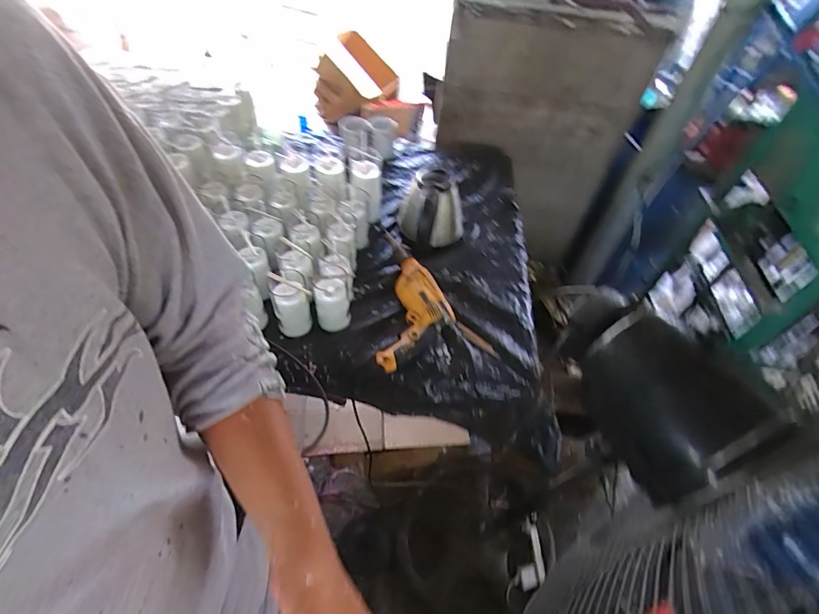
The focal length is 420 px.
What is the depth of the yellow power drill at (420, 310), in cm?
89.4
